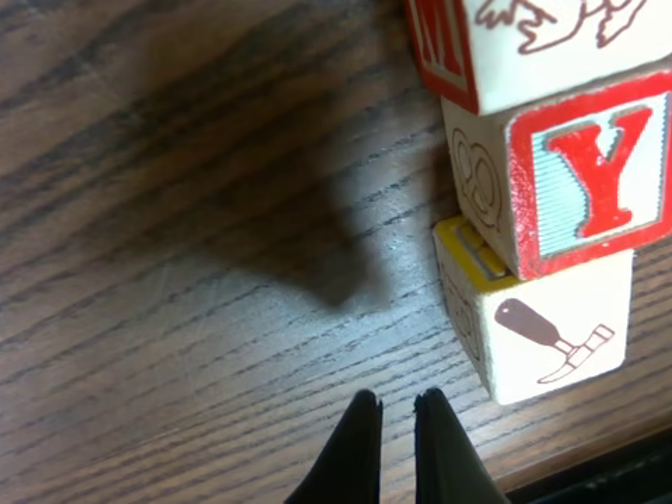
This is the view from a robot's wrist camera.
Which side of the fingers is the red-lettered block at pixel <569, 161> on, and how far over? Answer: Close to 27 millimetres to the right.
how far sideways is the pale block at pixel <541, 328> from the tool tip Answer: 28 millimetres to the right, roughly.
Give me the depth of the pale block at pixel <541, 328>. Answer: The depth is 84 millimetres.
In its own camera frame, must the tool tip rise or drop to point straight at the pale block at pixel <541, 328>? Answer: The gripper should go up.
